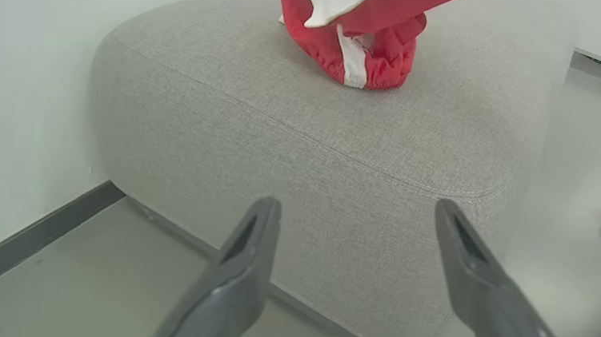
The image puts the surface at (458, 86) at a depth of 0.46 m.
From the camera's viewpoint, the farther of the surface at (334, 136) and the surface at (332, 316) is the surface at (332, 316).
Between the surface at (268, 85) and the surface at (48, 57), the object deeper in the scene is the surface at (48, 57).
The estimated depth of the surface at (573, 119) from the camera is 1.13 m.
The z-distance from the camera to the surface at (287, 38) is 0.49 m.
